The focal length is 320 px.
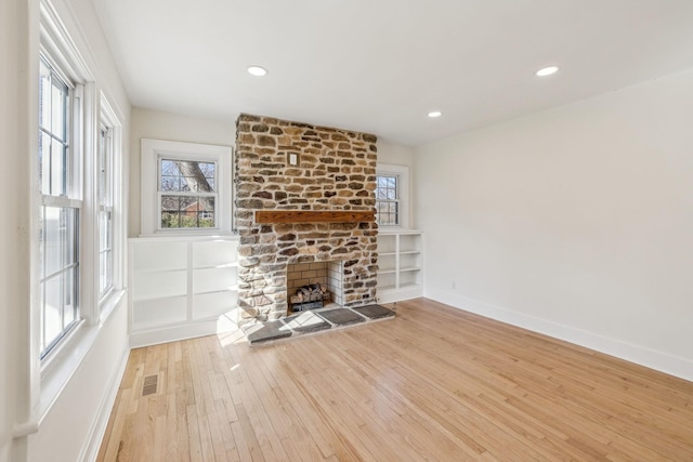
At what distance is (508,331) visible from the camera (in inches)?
148

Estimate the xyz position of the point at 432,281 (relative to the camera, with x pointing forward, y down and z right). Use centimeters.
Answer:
(518, 84, 141)

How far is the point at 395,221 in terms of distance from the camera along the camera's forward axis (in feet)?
18.2

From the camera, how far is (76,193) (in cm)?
182

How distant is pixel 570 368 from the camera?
2.85 meters

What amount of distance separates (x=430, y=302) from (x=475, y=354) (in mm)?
1870

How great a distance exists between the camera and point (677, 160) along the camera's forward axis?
8.85 ft

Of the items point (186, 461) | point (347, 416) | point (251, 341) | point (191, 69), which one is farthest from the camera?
point (251, 341)

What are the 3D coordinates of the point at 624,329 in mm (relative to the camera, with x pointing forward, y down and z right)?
(3031, 945, 2665)

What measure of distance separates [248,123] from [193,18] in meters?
1.79

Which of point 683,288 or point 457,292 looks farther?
point 457,292

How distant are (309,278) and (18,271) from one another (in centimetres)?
381

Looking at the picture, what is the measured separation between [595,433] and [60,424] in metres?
2.91

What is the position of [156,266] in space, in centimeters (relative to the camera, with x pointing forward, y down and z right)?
(358, 40, -215)

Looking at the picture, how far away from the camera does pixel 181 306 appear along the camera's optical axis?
3.72 metres

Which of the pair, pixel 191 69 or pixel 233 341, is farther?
pixel 233 341

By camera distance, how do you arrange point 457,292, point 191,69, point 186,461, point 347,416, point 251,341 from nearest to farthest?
point 186,461
point 347,416
point 191,69
point 251,341
point 457,292

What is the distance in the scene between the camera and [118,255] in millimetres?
2891

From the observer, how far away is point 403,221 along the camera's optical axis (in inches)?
217

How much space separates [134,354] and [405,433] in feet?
8.99

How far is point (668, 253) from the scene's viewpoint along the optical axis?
2.76 meters

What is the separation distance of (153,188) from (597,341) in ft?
16.5

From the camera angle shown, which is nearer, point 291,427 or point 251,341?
point 291,427
